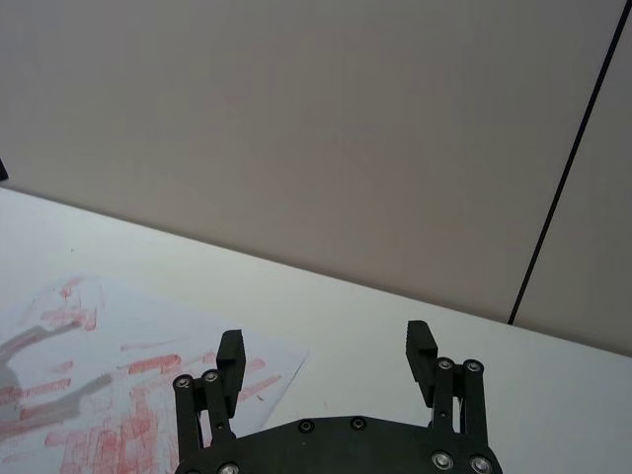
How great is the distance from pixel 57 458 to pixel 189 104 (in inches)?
14.29

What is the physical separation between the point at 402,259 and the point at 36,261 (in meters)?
0.416

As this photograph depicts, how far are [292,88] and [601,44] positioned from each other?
27.7 cm

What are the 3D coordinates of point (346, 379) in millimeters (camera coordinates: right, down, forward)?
(24, 120, 326)

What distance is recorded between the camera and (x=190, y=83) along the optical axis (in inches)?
17.44

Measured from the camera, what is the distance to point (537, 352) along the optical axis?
0.367 meters

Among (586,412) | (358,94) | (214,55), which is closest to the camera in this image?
(586,412)

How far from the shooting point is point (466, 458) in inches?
3.87

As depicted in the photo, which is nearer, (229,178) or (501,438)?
(501,438)

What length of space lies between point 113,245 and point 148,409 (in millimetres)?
256

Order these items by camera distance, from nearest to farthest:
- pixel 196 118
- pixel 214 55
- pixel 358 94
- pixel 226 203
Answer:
1. pixel 358 94
2. pixel 214 55
3. pixel 196 118
4. pixel 226 203

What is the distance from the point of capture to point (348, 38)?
0.375 meters

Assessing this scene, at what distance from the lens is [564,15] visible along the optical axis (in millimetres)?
320

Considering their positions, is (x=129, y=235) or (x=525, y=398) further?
(x=129, y=235)

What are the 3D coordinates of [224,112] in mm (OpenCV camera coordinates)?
(-107, -143, 443)

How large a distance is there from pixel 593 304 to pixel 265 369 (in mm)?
339

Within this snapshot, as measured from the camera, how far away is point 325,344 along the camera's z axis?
1.176ft

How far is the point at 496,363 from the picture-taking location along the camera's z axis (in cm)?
35.2

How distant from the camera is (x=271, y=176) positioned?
454mm

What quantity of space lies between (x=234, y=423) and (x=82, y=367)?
0.138m

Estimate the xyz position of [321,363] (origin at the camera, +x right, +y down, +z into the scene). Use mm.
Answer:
(3, 111, 339)

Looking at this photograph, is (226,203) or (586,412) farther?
(226,203)

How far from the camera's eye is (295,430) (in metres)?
0.109
